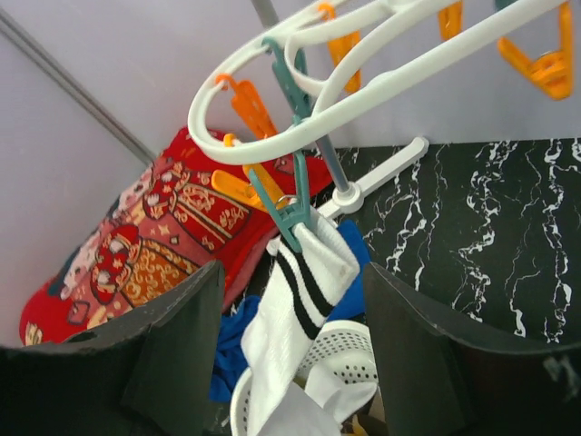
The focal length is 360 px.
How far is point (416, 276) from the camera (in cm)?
57.8
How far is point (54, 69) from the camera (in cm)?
80.4
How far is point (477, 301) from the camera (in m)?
0.523
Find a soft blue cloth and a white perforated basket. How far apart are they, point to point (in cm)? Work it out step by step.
Soft blue cloth: at (231, 363), depth ~ 57.9 cm
White perforated basket: at (341, 347), depth ~ 53.8 cm
Offset across the image ~ 18.0 cm
Depth offset = 57.9 - 53.8 = 4.1 cm
Total distance = sqrt(offset across the image**2 + depth offset**2) = sqrt(18.0**2 + 4.1**2) = 18.5 cm
